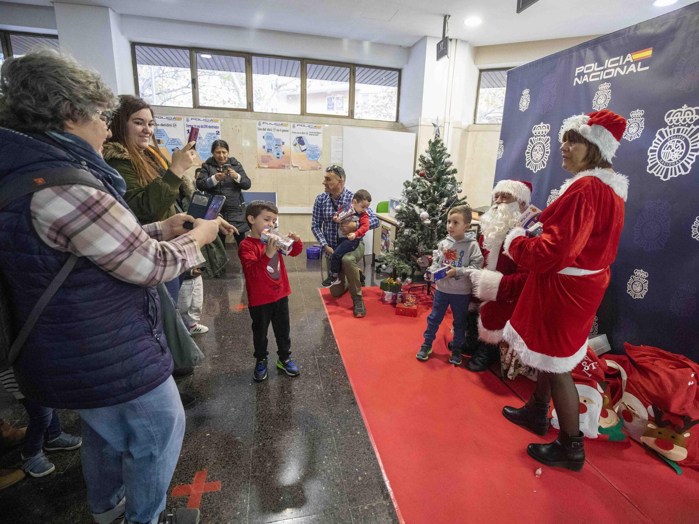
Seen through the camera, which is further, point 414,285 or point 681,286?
point 414,285

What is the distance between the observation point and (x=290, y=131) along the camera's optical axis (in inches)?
267

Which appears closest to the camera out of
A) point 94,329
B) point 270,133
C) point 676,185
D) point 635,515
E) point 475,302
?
point 94,329

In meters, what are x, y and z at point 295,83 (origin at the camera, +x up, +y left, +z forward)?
(3.39, 1.01, 6.76)

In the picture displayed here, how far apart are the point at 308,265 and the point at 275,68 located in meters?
3.88

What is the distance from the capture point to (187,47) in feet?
20.7

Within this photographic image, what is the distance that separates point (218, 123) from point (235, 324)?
176 inches

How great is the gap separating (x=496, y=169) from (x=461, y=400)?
227cm

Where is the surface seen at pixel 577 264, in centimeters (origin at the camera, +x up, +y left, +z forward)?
(-1, -116, 177)

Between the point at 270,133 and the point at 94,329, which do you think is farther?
the point at 270,133

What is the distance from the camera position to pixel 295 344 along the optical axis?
10.5ft

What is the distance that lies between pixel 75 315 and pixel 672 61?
127 inches

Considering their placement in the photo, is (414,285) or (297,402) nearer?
(297,402)

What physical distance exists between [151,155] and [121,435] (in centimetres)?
156

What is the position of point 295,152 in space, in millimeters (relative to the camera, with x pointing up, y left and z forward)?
(2108, 1030, 6882)

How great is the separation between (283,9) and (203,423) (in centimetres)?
558

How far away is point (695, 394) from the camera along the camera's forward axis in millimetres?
1912

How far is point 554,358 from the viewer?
183cm

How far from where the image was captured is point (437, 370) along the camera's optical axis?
9.31 feet

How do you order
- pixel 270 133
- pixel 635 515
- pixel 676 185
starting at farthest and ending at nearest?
pixel 270 133, pixel 676 185, pixel 635 515

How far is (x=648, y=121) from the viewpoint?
2.23m

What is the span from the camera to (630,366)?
7.12 feet

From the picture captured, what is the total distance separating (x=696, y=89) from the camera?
199 centimetres
